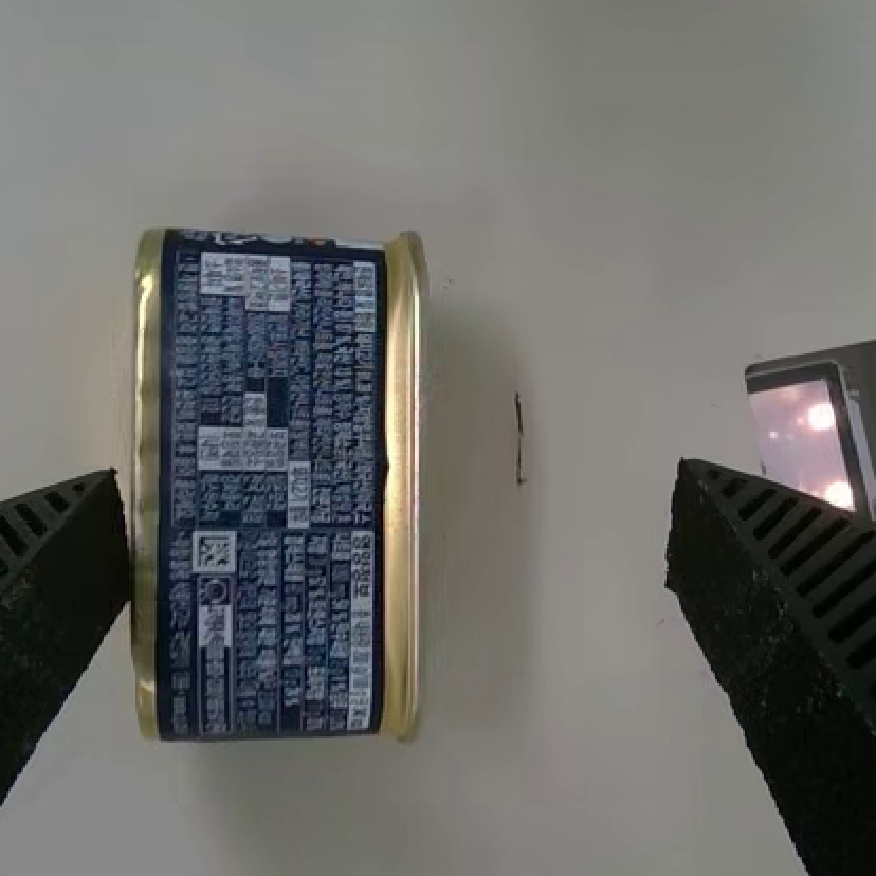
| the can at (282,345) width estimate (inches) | 1.9 |
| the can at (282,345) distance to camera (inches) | 5.7 |
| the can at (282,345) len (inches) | 3.5 |
